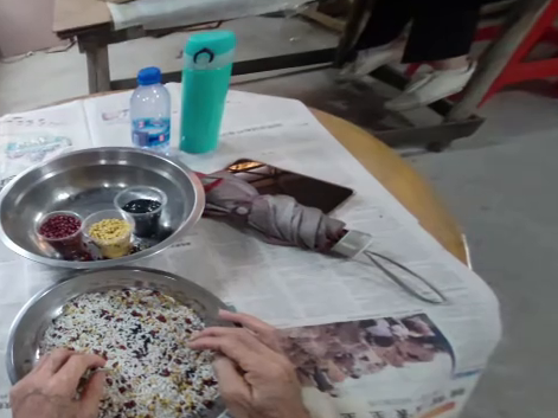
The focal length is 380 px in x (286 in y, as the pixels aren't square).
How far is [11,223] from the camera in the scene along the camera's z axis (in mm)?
448

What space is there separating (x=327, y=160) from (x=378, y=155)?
66 millimetres

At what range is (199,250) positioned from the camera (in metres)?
0.521

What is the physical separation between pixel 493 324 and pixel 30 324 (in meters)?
0.480

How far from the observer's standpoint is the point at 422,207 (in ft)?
2.141

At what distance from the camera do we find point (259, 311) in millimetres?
473

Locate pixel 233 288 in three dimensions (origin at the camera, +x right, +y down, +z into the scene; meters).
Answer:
(-0.041, 0.123, 0.493)

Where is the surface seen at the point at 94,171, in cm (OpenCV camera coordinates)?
(-23.1, -8.1, 52.2)

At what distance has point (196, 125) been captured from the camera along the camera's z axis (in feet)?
2.100

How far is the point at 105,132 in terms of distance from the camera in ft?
2.307

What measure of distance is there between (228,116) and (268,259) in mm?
391

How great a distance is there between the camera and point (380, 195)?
0.649m

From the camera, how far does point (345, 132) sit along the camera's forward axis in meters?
0.756

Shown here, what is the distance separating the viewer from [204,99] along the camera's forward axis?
0.596 m

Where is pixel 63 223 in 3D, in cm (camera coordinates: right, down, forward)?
(-23.8, 1.4, 43.5)
